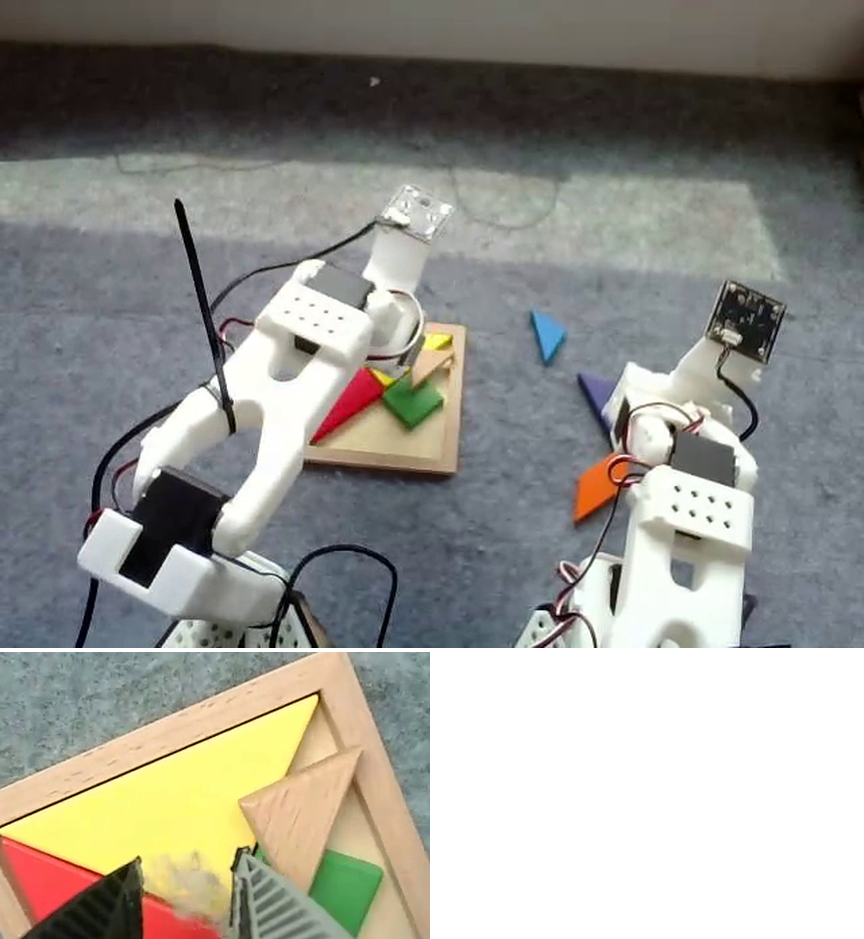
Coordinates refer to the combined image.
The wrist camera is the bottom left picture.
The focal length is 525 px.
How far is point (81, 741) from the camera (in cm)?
15.3
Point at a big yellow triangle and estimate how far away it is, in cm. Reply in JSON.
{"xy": [161, 793], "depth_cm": 14.4}
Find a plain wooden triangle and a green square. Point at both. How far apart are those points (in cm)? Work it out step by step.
Plain wooden triangle: at (303, 811), depth ≈ 13.7 cm
Green square: at (342, 886), depth ≈ 14.6 cm
Difference in the image plane ≈ 2.5 cm
Depth difference = 14.6 − 13.7 = 0.9 cm
Total distance = √(difference in the image plane² + depth difference²) = √(2.5² + 0.9²) = 2.7 cm
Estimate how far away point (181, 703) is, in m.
0.149
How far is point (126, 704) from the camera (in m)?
0.150
